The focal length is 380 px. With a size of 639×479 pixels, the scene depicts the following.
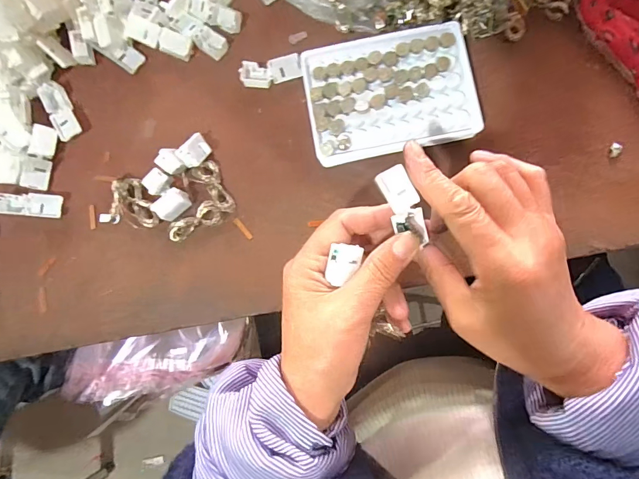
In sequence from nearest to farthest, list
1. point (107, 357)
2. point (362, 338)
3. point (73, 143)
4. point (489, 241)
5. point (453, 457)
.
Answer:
point (489, 241) → point (362, 338) → point (453, 457) → point (73, 143) → point (107, 357)

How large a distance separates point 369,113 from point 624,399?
0.829ft

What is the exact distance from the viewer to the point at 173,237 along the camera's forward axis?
0.331 m

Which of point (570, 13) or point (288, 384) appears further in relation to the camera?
point (570, 13)

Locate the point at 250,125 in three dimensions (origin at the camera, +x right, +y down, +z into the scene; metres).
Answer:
(-0.061, -0.103, 0.346)

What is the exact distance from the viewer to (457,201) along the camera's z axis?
20.6 cm

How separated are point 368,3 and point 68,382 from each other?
76.4 centimetres

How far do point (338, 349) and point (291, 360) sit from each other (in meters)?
0.032

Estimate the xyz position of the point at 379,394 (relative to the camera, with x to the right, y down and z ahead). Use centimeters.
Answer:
(6.6, 16.9, 40.8)

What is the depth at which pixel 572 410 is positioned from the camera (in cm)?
21.9

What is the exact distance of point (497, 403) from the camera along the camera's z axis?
0.987 feet

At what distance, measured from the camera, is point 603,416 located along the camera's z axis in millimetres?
211

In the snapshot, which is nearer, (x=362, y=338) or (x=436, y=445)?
(x=362, y=338)

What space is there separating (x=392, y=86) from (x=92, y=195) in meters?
0.280

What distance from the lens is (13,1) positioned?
310mm

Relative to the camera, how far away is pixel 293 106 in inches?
13.46

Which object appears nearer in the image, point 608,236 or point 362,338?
point 362,338

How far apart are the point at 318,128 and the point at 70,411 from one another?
1.350m

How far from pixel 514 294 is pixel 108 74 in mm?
392

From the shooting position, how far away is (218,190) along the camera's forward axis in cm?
33.0

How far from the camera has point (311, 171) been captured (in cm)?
33.4

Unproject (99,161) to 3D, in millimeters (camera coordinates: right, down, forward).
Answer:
(-198, -70, 354)

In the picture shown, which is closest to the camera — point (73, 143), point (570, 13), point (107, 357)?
point (570, 13)
